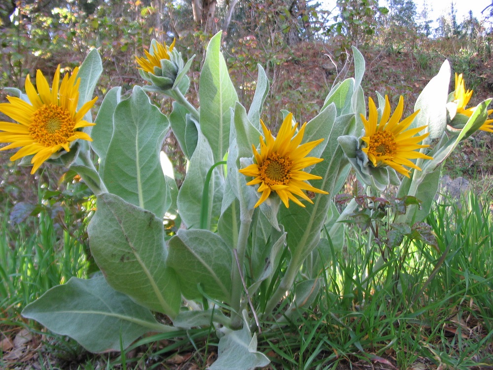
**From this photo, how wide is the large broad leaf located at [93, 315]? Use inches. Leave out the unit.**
3.0

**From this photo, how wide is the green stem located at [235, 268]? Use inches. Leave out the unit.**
0.4

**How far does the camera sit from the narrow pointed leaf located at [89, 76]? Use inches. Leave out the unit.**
26.6

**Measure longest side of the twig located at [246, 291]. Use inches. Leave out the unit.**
3.2

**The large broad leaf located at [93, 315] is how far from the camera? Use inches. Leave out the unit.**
24.7

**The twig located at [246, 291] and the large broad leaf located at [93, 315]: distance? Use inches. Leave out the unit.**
6.8

